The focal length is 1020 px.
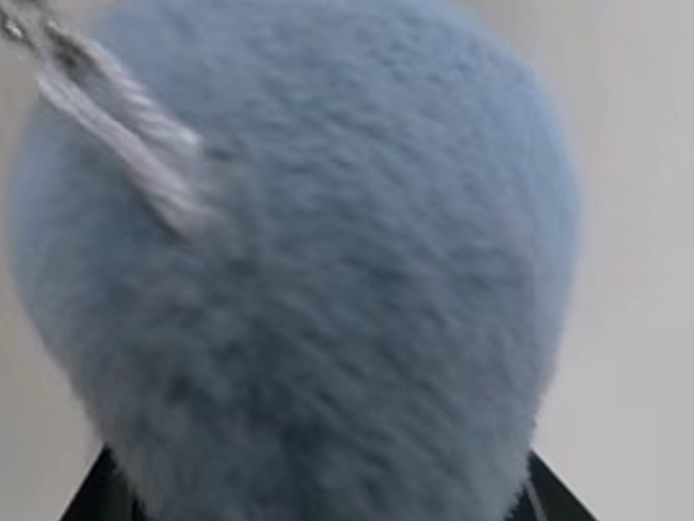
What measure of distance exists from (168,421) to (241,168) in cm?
1.6

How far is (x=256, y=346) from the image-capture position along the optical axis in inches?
2.43

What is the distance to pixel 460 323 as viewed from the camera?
0.065 m

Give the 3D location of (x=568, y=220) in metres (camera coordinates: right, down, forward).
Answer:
(0.016, -0.003, 0.076)

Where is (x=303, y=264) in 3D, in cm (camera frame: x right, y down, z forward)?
(-0.3, 0.0, 6.2)

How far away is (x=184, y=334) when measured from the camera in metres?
0.062

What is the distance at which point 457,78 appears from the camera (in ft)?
0.233

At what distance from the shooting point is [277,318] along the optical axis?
0.062 metres

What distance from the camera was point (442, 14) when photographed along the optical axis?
74 millimetres

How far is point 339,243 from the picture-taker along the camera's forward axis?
63 millimetres

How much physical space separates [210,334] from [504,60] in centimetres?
3.0

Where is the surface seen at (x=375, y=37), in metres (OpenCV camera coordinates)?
(0.002, -0.015, 0.070)

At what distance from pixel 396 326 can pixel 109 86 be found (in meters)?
0.024

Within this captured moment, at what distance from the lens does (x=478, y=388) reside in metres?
0.065

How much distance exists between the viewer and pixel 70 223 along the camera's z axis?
6.5cm
